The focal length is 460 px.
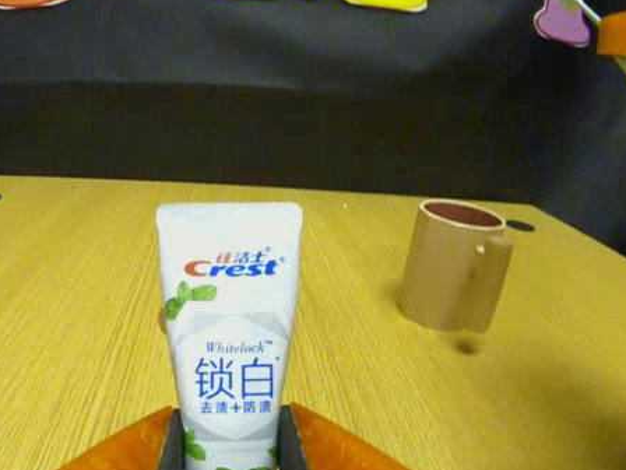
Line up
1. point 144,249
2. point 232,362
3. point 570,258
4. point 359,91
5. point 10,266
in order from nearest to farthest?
1. point 232,362
2. point 10,266
3. point 144,249
4. point 570,258
5. point 359,91

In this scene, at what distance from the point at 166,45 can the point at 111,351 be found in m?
0.520

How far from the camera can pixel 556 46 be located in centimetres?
65.3

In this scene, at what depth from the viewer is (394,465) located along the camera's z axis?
0.339 feet

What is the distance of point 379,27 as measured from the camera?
61.7cm

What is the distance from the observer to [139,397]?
0.229 meters

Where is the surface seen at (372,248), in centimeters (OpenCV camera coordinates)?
(6.6, 1.6, 49.2)

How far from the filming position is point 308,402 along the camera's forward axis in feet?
0.820

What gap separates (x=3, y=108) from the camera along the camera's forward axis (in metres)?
0.555

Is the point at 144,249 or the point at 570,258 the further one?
the point at 570,258

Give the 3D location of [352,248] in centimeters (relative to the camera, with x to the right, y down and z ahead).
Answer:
(4.4, 1.6, 48.5)

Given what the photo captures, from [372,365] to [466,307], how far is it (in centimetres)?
9.9

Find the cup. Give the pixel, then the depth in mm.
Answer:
[452,265], 335 mm

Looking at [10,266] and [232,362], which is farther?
[10,266]

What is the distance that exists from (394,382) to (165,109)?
0.539 metres

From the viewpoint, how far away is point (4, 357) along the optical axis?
0.229 metres

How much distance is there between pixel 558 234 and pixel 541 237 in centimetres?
5.6

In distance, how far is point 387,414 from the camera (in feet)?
0.811
